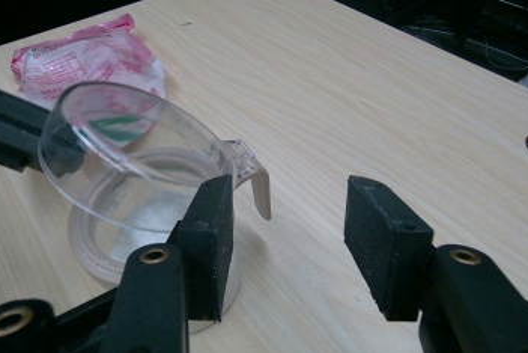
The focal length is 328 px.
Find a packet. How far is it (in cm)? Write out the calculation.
Pixel: (86, 62)
Edge pixels: (11, 68), (151, 54)
Apparent size = sqrt((151 - 11)**2 + (68 - 54)**2) = 141 px
Physical size ~ 16.1 cm
Distance = focal length * physical size / apparent size = 328 * 16.1 / 141 = 37.5 cm
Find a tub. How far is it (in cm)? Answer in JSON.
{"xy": [106, 233], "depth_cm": 16.1}
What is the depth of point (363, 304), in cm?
22.5
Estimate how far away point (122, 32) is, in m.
0.389
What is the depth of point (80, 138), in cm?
12.9
